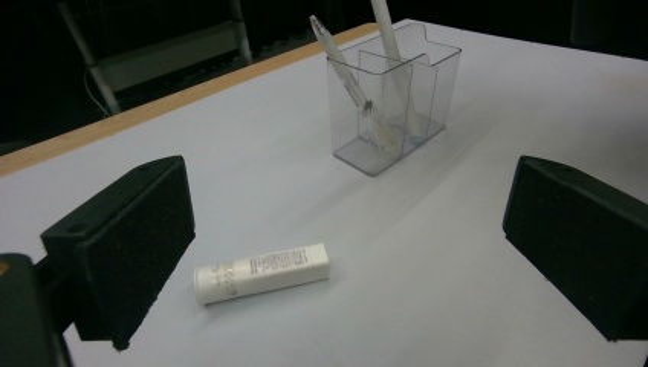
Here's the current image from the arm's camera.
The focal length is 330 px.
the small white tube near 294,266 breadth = 2 cm
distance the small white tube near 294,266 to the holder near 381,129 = 14 cm
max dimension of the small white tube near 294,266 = 9 cm
